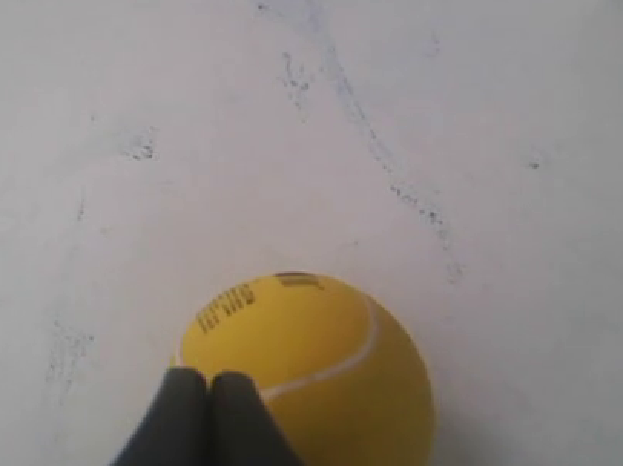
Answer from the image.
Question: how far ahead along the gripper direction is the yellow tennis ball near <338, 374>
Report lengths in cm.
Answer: The yellow tennis ball near <338, 374>: 2.4 centimetres.

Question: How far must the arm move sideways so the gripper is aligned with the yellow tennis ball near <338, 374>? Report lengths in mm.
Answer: 26 millimetres to the right or so.

